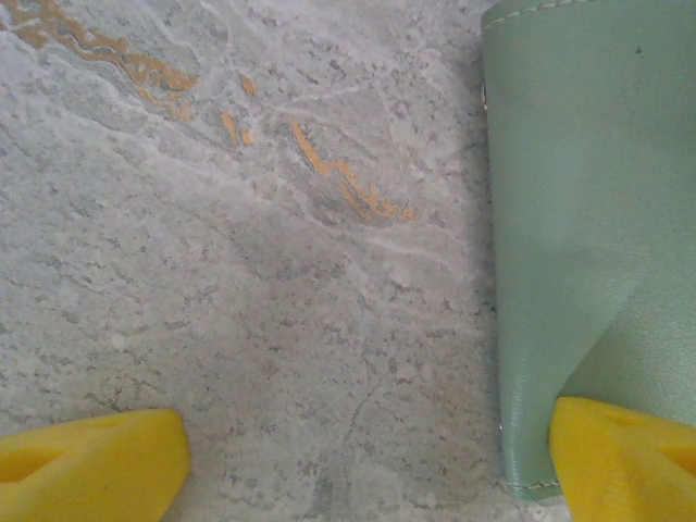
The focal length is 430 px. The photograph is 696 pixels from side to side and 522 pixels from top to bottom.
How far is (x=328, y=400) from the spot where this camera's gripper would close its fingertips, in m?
0.008

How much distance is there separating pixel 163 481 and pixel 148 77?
0.083 metres

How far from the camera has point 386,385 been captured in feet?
0.314

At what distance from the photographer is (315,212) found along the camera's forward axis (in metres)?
0.092

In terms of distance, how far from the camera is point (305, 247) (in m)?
0.092

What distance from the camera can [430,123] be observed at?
95 millimetres

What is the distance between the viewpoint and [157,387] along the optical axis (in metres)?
0.090

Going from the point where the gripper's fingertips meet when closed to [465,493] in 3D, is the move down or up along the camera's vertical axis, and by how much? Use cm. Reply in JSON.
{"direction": "down", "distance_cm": 1.9}

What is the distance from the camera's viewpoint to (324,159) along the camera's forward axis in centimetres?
9.2

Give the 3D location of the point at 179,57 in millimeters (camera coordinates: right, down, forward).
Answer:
(-36, -42, 88)

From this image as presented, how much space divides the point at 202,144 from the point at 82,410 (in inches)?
2.40

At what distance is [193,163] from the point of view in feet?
0.291

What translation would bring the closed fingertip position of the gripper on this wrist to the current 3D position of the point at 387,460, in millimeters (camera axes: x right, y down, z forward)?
(6, 10, 3)

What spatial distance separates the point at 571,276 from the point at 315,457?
66 millimetres

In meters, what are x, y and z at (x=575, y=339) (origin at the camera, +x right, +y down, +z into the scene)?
(0.044, 0.016, 0.085)

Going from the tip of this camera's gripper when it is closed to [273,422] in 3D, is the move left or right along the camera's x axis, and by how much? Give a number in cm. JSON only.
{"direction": "left", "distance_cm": 1.9}

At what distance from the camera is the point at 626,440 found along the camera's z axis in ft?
0.227

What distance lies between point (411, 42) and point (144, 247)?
72mm

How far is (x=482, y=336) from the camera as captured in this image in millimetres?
98

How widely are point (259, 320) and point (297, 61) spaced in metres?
0.056

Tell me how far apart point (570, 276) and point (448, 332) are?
28 mm

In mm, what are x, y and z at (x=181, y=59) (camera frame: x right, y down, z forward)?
(-36, -42, 88)
